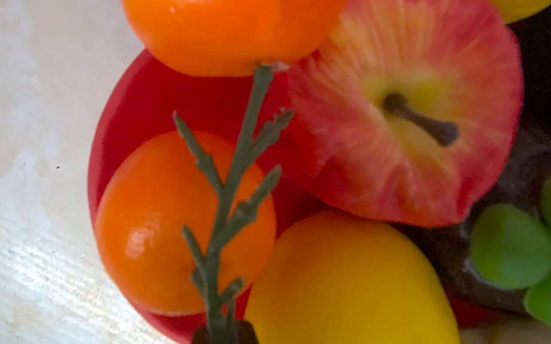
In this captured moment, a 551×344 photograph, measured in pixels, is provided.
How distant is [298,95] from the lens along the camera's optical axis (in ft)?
0.32

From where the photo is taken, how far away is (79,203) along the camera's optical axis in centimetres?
15.7

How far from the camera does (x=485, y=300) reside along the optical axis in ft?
0.46

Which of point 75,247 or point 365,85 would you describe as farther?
point 75,247

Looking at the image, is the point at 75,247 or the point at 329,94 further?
the point at 75,247

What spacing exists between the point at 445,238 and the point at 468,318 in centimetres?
3.3

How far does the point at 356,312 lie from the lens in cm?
11.4

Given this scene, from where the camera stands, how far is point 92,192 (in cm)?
10.8

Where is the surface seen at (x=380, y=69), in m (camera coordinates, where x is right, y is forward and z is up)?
(0.023, 0.094, 0.022)

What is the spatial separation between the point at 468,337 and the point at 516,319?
0.02 m

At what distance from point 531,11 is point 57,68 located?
160 millimetres

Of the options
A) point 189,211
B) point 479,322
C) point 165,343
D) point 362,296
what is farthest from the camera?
point 165,343

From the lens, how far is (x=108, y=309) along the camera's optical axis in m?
0.17

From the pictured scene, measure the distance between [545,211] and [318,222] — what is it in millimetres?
61

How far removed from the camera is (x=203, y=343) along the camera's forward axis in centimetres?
9.1

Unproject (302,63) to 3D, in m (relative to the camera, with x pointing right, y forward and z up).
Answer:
(0.006, 0.093, 0.024)

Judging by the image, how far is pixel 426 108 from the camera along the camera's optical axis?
0.10 m

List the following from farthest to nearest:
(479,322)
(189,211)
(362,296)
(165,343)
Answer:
(165,343) > (479,322) > (362,296) > (189,211)

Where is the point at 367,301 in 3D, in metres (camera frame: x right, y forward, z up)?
(0.023, 0.115, -0.031)

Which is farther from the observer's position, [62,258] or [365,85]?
[62,258]

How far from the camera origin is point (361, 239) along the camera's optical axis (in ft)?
0.41

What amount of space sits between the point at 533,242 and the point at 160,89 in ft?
0.36
